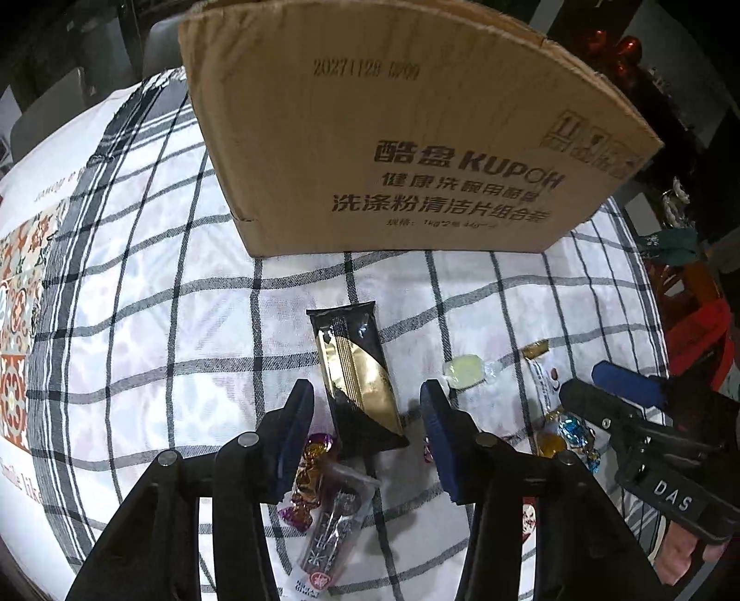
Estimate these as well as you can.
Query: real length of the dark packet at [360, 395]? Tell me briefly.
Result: Somewhere around 3 in.
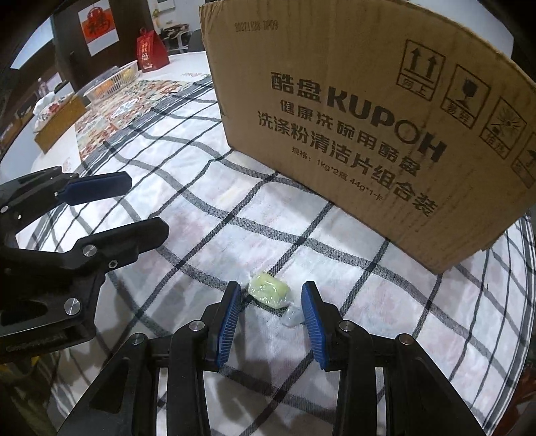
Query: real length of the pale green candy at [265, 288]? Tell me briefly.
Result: Somewhere around 1 in.
